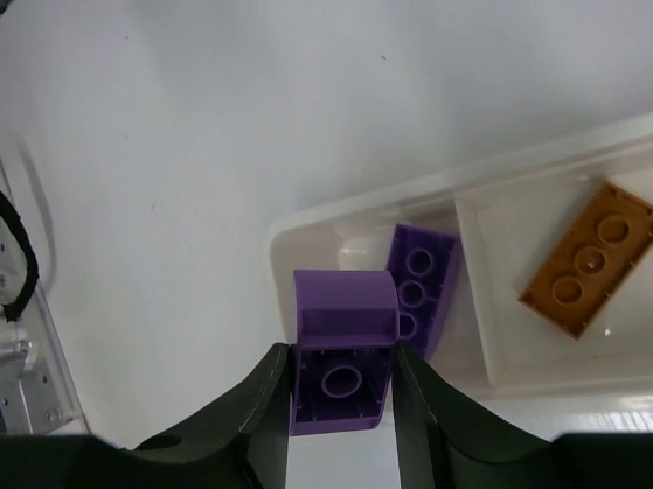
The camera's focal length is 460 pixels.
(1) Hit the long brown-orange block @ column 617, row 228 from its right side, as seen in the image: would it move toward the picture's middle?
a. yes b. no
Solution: a.
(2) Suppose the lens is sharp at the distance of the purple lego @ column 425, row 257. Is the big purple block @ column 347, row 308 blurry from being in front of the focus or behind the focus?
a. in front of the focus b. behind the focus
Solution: a.
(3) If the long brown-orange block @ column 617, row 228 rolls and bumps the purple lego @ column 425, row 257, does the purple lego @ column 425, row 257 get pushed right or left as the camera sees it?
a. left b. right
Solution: a.
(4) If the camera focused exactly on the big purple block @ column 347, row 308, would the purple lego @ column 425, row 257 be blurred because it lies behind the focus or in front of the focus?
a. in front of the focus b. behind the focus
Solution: b.
